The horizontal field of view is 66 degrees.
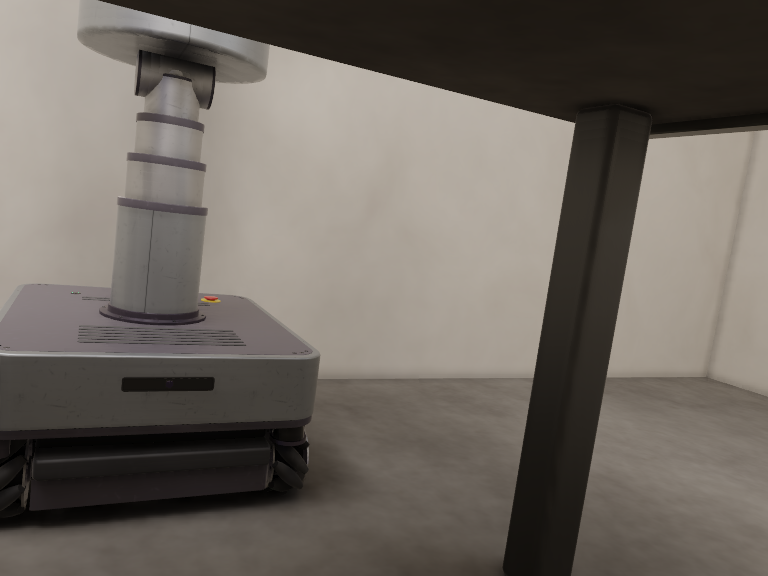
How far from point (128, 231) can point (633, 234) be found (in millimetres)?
1991

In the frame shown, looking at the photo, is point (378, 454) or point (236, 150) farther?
point (236, 150)

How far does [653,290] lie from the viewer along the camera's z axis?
251.6 centimetres

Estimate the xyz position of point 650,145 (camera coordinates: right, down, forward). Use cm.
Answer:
(107.5, -57.5, 237.1)

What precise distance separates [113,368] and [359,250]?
107.2 centimetres

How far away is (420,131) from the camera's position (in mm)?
1911

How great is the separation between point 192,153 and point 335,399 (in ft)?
2.769

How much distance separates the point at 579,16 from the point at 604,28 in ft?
0.118

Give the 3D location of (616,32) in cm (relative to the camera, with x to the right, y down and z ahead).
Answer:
(21.4, -23.5, 54.1)

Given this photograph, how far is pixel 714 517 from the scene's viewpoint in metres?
1.250

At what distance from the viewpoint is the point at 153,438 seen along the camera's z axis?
980 millimetres

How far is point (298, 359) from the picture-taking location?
40.36 inches

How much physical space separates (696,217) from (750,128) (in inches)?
78.19

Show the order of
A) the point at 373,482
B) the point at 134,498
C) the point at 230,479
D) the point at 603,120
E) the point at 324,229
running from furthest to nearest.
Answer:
the point at 324,229 > the point at 373,482 > the point at 230,479 > the point at 134,498 > the point at 603,120

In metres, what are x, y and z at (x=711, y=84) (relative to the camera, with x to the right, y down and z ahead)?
(0.368, -0.229, 0.661)

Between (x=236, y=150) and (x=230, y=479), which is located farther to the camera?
(x=236, y=150)

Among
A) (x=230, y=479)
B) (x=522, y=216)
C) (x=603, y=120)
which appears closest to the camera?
(x=603, y=120)

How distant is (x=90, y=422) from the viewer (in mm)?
893

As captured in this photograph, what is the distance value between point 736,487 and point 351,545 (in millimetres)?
1032

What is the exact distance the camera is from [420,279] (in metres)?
2.000

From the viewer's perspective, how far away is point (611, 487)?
133.6 cm

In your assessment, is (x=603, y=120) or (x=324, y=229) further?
(x=324, y=229)

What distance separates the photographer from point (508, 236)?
2.134 m
